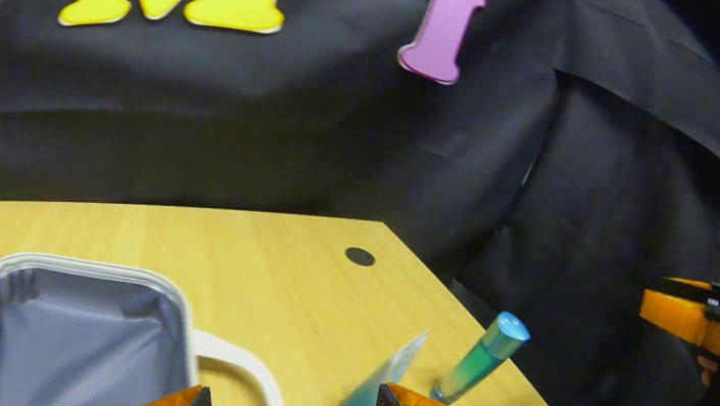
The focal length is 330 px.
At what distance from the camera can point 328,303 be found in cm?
38.2

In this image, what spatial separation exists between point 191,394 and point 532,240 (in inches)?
31.47

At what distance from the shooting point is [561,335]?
2.279 ft

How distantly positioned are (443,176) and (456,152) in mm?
65

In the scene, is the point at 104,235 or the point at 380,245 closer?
the point at 104,235

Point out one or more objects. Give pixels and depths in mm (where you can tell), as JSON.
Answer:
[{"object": "wooden table", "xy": [282, 273], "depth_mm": 404}, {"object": "small suitcase", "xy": [56, 344], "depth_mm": 161}, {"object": "white loop handle", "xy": [256, 396], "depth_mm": 216}, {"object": "pale blue tube", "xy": [379, 380]}, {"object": "blue cap", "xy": [503, 333], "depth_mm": 245}]

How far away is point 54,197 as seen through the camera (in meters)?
0.339

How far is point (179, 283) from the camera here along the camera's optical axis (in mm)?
315

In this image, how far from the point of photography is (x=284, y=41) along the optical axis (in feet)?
1.355

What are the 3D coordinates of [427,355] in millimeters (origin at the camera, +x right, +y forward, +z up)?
(92, 357, -207)

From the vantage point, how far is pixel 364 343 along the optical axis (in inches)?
13.29

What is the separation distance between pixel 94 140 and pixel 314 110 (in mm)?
336

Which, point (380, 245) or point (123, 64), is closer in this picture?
point (123, 64)

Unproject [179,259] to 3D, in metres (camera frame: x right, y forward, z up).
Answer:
(-0.222, 0.351, -0.075)

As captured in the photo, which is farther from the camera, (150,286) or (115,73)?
(115,73)

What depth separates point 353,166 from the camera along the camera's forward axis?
57.3cm

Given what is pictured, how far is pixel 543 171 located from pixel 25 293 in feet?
3.010

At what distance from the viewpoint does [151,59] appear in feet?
1.106
